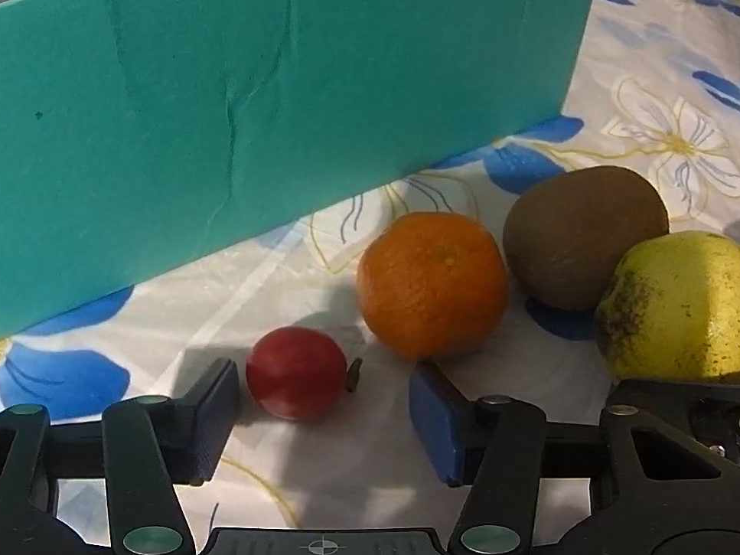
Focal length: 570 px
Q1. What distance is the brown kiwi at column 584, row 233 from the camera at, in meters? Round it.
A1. 0.16 m

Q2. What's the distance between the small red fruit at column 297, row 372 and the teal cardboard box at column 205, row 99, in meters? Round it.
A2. 0.08 m

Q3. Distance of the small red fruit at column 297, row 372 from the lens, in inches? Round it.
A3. 6 in

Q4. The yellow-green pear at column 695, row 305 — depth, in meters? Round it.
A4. 0.13 m

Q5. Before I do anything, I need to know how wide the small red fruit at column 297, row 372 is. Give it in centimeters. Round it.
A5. 3 cm

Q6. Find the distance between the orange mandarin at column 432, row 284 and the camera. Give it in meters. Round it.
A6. 0.15 m

